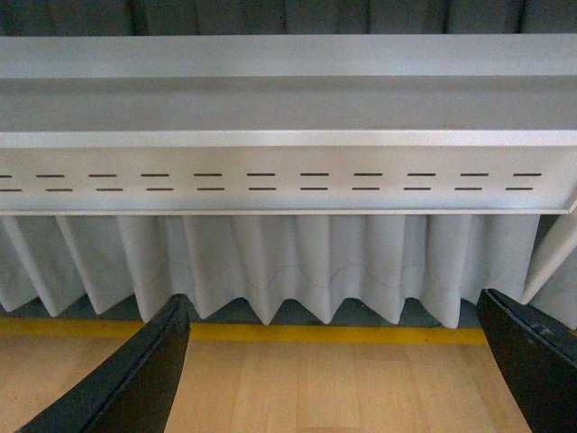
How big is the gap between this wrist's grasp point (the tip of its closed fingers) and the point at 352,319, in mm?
724

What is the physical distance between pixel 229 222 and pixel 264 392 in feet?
1.168

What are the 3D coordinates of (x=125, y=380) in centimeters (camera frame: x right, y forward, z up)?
(-3.1, 6.9, -3.1)

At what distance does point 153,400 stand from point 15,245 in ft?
3.123

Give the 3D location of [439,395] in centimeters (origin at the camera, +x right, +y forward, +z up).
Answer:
(29.3, 69.3, -34.0)

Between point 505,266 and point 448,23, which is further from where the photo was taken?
point 505,266

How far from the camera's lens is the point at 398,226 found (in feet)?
2.371

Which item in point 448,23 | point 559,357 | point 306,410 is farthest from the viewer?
point 306,410

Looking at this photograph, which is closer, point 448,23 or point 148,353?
point 148,353

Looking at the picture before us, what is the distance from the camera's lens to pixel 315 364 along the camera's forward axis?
74.4 centimetres

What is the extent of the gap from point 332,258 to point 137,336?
75.0 cm

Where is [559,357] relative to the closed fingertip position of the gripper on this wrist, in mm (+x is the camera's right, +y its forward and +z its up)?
(47, -29, -5)

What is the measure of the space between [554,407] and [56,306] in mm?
859

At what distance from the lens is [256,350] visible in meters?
0.754

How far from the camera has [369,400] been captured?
692mm

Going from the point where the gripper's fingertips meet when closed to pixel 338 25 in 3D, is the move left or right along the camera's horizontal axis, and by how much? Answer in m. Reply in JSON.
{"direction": "right", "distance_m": 0.073}

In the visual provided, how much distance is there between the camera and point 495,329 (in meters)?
0.091

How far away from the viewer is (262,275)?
0.791 m

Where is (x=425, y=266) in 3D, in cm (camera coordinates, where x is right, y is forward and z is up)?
(30.5, 79.6, -10.2)

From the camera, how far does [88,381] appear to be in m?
0.069

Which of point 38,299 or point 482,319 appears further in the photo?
point 38,299

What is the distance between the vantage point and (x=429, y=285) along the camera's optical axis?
0.771m

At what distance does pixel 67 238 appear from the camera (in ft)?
2.627

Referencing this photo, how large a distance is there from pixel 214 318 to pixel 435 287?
0.481 meters

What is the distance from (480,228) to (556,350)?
752mm

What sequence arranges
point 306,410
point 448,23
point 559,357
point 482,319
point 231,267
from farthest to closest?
point 231,267 → point 306,410 → point 448,23 → point 482,319 → point 559,357

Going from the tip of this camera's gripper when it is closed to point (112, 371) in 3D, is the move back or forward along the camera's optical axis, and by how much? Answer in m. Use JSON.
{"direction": "back", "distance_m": 0.030}
